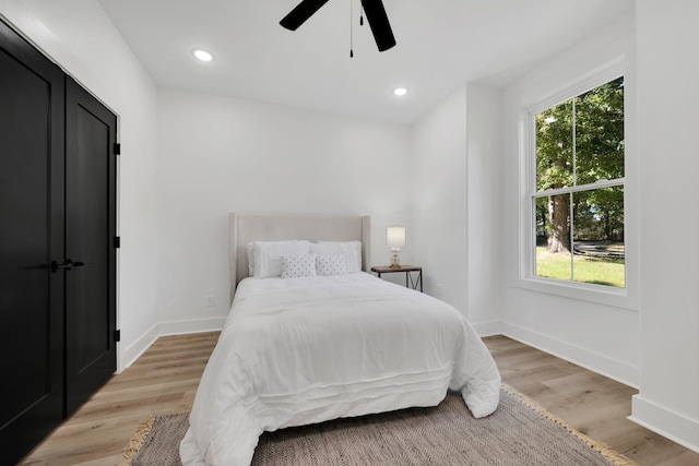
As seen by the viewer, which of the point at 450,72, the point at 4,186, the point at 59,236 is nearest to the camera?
the point at 4,186

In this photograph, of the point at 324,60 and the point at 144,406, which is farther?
the point at 324,60

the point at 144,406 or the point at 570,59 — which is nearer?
the point at 144,406

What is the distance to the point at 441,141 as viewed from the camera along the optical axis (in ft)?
12.4

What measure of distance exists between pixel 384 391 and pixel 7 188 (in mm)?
2147

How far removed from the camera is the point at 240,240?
11.7 feet

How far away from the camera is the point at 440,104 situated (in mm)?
3809

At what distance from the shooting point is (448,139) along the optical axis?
3.66m

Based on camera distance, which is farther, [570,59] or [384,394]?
[570,59]

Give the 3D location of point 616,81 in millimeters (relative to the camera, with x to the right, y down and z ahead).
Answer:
(2202, -1252, 2500)

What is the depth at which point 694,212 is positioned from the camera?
1.60 metres

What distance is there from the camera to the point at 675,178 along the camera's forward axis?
1683 mm

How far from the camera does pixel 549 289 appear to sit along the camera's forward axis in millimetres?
2908

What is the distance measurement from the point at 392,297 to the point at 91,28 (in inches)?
111

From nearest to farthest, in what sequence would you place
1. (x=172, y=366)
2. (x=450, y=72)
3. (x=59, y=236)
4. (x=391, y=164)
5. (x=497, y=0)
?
(x=59, y=236) → (x=497, y=0) → (x=172, y=366) → (x=450, y=72) → (x=391, y=164)

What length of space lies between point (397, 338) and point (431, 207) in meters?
2.55

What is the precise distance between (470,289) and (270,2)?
318cm

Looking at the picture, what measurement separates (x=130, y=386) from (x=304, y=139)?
3114 mm

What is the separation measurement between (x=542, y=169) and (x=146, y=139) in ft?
13.5

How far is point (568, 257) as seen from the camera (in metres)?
2.89

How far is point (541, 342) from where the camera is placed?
9.76ft

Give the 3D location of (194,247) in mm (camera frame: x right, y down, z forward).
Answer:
(-1800, 165, 3531)

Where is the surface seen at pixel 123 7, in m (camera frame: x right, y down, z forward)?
(-1.66, -1.66, 2.23)
